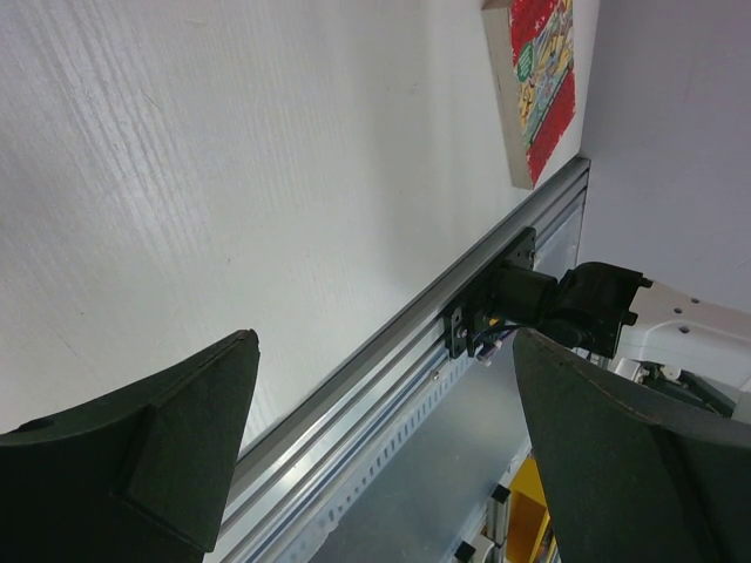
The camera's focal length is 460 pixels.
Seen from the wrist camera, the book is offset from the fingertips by 4.9 in right.
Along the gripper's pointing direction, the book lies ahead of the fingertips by 13.2 in.
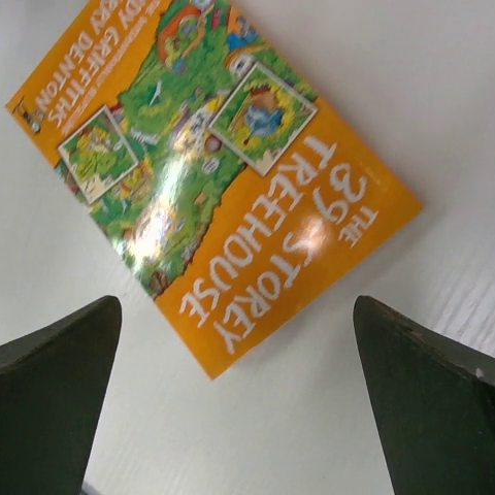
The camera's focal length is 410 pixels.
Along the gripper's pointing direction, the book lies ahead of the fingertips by 2.6 in.
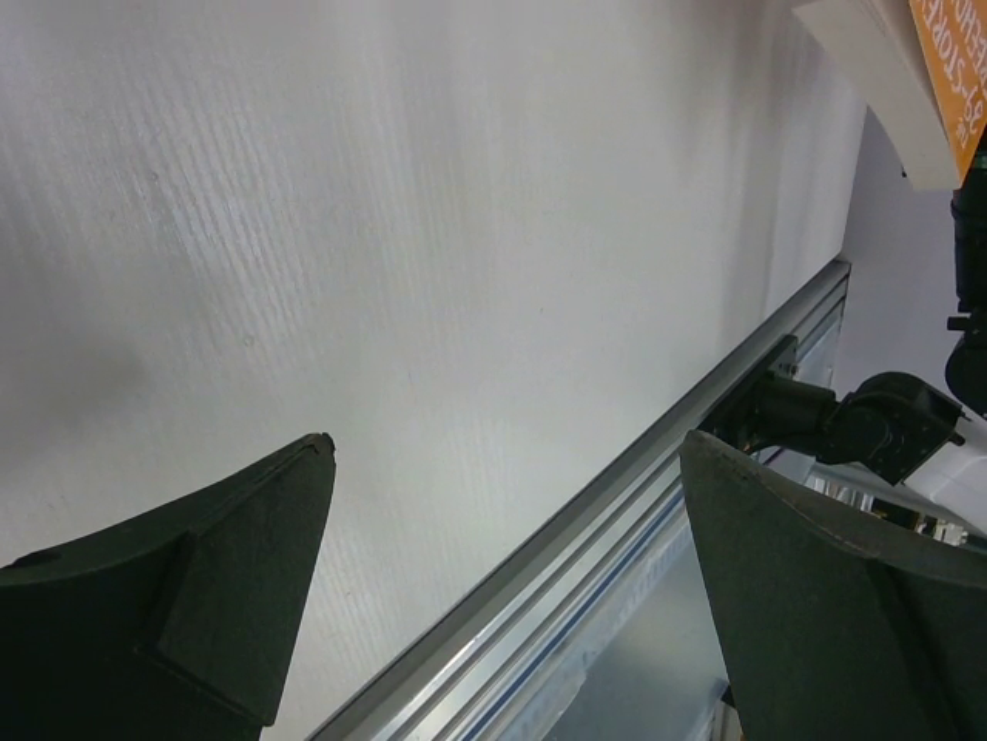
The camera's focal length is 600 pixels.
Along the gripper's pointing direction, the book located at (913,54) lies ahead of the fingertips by 7.2 in.
